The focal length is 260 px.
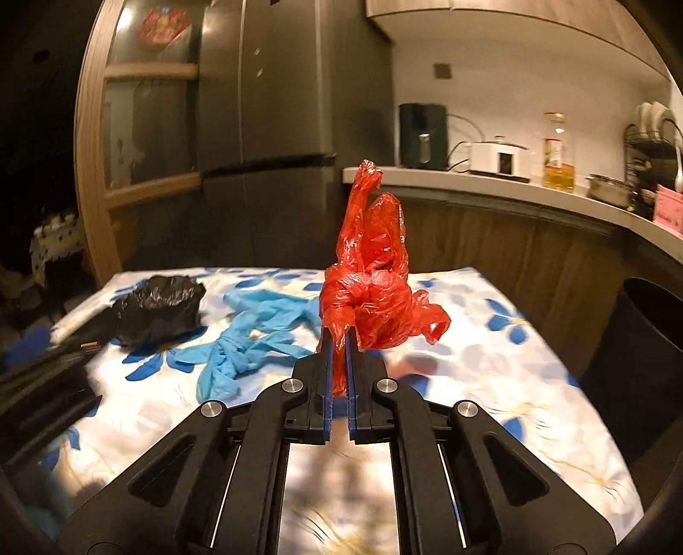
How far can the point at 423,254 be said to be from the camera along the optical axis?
0.811 meters

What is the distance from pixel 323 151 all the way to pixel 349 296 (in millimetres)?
684

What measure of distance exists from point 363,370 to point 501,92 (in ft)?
4.546

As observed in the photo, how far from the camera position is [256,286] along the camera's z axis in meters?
0.362

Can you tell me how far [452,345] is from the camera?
247 millimetres

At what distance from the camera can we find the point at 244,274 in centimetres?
40.7

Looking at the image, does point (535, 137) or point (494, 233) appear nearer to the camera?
point (494, 233)

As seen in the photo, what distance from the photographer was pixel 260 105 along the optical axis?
2.418 ft

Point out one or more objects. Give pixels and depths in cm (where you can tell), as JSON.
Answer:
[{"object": "black bin", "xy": [640, 367]}, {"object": "floral tablecloth", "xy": [491, 367], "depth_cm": 21.1}]

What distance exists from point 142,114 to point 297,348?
1.249m

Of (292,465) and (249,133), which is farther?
(249,133)

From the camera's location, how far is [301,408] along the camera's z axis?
0.076 metres

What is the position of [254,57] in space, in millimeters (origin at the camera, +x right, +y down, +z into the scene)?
(-307, -778, 666)

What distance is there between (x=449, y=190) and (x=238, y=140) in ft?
2.518

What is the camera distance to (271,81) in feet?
2.228

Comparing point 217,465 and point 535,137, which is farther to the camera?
point 535,137

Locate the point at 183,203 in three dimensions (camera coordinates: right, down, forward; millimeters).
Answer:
(-753, -332, 1067)

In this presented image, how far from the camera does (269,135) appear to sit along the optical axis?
769 millimetres
